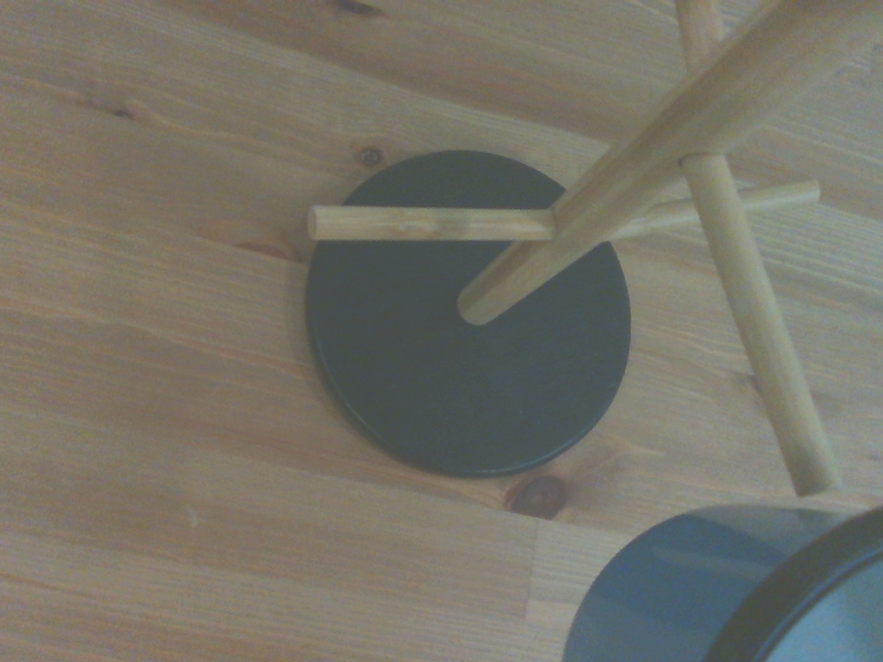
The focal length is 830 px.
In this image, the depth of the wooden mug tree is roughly 20.5 centimeters.
